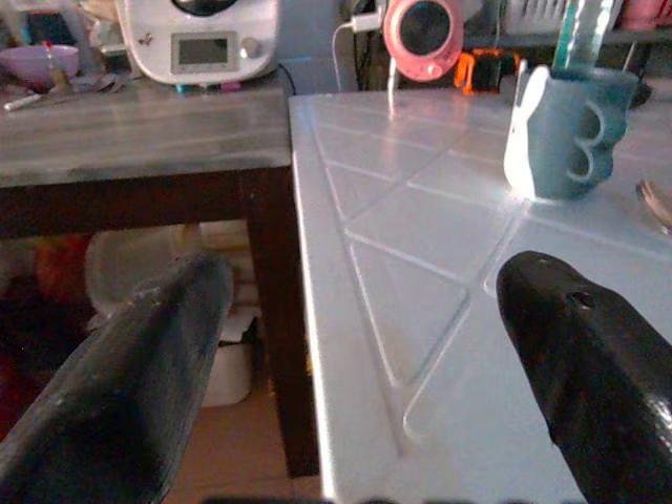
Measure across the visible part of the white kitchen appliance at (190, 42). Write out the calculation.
Actual size ≈ 27.2 cm
Opposite edges: (125, 42), (276, 42)
Apparent size = 276 - 125 = 151 px
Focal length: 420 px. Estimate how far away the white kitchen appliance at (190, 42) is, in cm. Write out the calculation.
Depth = focal length * actual size / apparent size = 420 * 27.2 / 151 = 75.7 cm
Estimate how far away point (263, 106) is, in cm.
64.6
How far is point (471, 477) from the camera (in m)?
0.15
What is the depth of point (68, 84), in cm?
79.5
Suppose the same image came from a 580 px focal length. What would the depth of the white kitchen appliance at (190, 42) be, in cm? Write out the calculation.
Depth = focal length * actual size / apparent size = 580 * 27.2 / 151 = 104.5 cm
